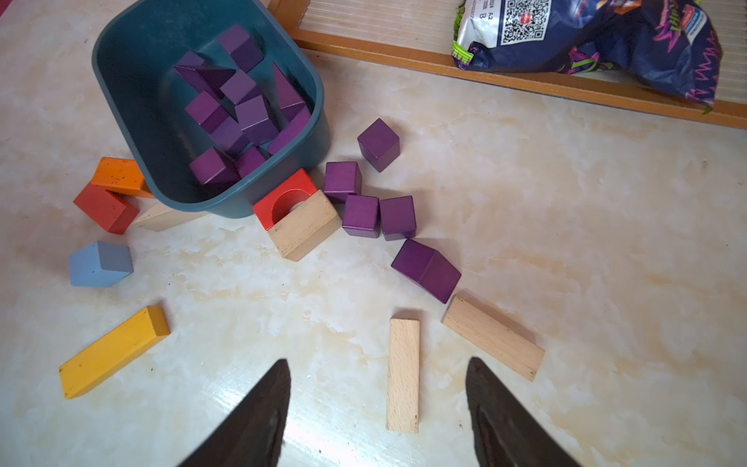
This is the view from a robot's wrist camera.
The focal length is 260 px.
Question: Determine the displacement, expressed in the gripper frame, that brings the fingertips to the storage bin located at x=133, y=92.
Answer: left 25.4 centimeters, then up 8.2 centimeters, then forward 23.5 centimeters

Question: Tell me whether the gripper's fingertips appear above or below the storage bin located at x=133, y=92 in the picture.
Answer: below

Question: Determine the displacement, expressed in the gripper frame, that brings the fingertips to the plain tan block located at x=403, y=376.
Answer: right 2.1 centimeters, then down 10.5 centimeters, then forward 7.4 centimeters

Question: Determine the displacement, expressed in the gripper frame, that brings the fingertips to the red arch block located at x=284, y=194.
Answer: left 8.5 centimeters, then up 0.5 centimeters, then forward 16.3 centimeters

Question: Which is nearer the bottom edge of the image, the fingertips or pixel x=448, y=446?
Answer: pixel x=448, y=446

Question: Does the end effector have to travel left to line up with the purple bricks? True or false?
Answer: false

